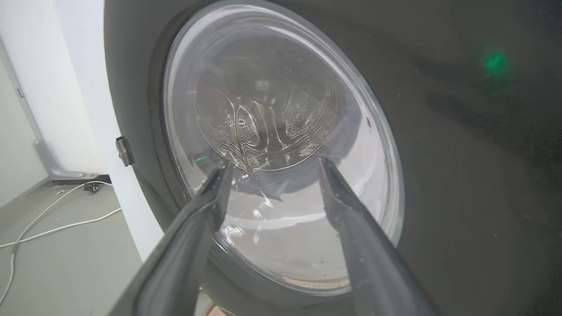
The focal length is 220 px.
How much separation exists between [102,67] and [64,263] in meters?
0.74

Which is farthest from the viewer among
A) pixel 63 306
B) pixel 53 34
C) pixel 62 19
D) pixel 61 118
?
pixel 61 118

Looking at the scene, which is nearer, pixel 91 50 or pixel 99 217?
pixel 91 50

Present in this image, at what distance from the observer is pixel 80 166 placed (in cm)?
99.7

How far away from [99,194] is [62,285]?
1.612 ft

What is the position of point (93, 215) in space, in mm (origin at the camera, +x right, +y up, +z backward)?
(-766, -264, -852)

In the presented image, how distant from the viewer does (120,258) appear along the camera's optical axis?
67.5cm

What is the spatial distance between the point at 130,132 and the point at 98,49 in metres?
0.12

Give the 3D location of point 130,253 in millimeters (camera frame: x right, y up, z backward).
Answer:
(-493, -339, -692)

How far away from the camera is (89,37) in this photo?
29.0cm

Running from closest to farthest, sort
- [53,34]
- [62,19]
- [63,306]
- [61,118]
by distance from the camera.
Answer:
[62,19] < [63,306] < [53,34] < [61,118]

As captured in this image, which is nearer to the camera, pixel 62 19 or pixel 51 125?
pixel 62 19

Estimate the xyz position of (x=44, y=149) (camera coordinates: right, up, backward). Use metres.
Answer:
(-1.088, 0.011, -0.937)

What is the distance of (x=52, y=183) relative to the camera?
1.00m

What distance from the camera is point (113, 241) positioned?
73.8 cm

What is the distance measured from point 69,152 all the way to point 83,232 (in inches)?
17.13

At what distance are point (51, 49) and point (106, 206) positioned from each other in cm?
65.5

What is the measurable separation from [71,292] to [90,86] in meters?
0.64

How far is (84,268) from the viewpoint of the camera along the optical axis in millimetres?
638

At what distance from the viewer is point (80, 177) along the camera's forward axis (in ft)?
3.23

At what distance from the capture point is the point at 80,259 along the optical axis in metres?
0.67

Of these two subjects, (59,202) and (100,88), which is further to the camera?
(59,202)

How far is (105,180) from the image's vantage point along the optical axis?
3.397ft
